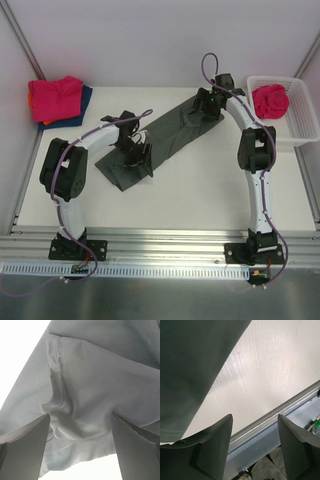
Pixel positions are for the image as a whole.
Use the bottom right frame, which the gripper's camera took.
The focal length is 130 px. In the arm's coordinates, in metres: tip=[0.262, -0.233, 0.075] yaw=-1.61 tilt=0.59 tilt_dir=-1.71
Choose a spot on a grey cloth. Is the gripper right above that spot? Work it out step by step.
Grey cloth: at (177, 368)
Spot straight below the gripper: (226, 386)
Gap right in the image ≈ -0.041 m
Gap up in the image ≈ 0.056 m
Image right, in the arm's axes = (cos(yaw), sin(yaw)) = (cos(-1.61), sin(-1.61)) = (-0.039, -0.999)
Image up, in the arm's axes = (-sin(yaw), cos(yaw)) = (0.999, -0.039)
Move = gap right * image right + gap up * image up = -0.041 * (-0.039, -0.999) + 0.056 * (0.999, -0.039) = (0.058, 0.039) m
New position = tip + move = (0.262, -0.233) + (0.058, 0.039) = (0.320, -0.194) m
Distance to move = sqrt(0.058^2 + 0.039^2) = 0.070 m
Lined up (within 0.02 m)? 0.070 >= 0.02, so no
